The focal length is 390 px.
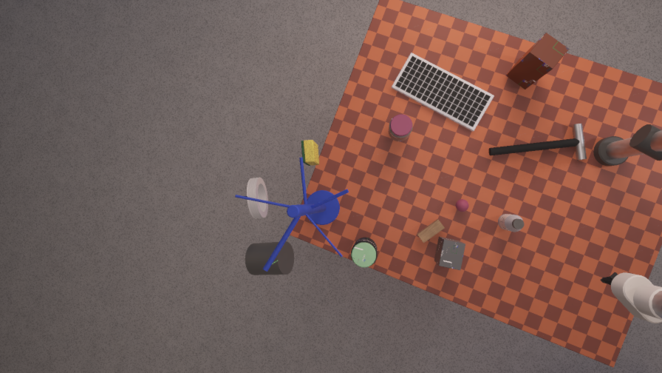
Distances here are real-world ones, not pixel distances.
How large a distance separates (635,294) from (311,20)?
1.90m

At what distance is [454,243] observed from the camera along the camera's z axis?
1.15 metres

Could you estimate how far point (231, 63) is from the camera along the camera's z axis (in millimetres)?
2167

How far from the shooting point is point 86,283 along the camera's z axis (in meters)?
2.22

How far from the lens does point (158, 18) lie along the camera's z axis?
2.23 metres

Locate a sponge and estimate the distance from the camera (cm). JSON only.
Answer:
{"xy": [309, 152], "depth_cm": 101.8}

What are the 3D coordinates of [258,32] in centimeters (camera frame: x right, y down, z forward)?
(-40.0, -85.0, 215.5)

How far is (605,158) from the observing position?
1173 millimetres

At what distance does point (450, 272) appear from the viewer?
49.11 inches

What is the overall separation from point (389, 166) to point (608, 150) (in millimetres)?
648

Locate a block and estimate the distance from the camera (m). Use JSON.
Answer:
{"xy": [430, 230], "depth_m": 1.235}

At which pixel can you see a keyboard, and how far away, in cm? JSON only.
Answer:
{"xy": [442, 92], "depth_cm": 125.4}

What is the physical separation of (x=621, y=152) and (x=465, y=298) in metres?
0.62

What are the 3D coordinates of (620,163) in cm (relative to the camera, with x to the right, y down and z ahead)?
(87.0, -7.0, 116.8)

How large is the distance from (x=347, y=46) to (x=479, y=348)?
5.603 feet

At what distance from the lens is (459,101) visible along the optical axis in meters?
1.25

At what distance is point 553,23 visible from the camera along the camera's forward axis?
1.97 m

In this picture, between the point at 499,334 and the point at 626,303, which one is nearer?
the point at 626,303

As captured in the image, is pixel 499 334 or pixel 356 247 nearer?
pixel 356 247

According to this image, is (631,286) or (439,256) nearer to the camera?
(631,286)
